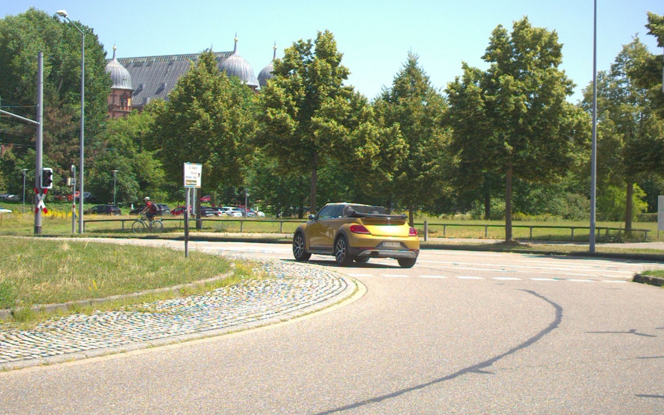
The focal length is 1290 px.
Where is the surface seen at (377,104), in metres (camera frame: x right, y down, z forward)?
(2.07, -4.61, 58.38)

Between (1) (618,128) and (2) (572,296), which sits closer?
(2) (572,296)

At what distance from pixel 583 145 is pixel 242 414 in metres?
43.6

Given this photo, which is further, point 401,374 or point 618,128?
point 618,128

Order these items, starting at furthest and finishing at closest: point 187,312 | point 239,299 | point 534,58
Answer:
point 534,58 > point 239,299 > point 187,312

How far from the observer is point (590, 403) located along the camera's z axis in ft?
31.8

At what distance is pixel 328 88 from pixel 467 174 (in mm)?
8165

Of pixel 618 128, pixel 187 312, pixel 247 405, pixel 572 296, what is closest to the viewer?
pixel 247 405

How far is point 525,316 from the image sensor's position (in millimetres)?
16684

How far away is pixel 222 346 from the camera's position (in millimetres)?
12425

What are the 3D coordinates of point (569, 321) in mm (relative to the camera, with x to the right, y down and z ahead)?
(2974, 1420, 16186)

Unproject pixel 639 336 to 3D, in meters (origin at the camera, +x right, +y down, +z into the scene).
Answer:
(3.47, 1.45, 14.62)

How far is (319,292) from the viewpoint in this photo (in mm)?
18509

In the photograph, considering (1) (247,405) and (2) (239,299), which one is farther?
(2) (239,299)

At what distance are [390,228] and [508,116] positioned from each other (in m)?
23.5

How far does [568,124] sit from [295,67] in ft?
45.9

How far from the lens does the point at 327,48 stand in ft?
190

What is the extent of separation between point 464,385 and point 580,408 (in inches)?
50.5

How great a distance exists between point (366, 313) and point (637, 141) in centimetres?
4185

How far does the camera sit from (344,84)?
57.7 metres

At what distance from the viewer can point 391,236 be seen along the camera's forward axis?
92.0 ft

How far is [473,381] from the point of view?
1078cm

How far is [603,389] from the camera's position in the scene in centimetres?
1034
